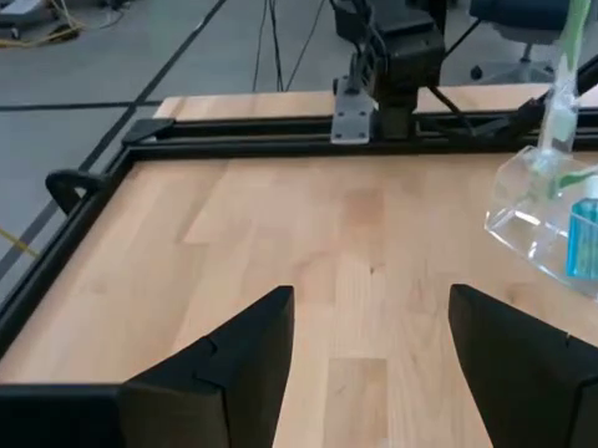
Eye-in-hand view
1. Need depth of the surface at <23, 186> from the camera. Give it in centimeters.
approximately 209.6 cm
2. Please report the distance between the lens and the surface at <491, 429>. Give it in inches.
approximately 3.2 in
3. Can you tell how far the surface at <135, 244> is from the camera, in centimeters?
approximately 46.8 cm
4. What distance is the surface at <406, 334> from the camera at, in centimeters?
approximately 34.2 cm
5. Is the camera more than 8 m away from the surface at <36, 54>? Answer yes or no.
no
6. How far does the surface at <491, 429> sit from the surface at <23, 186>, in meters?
approximately 2.464 m
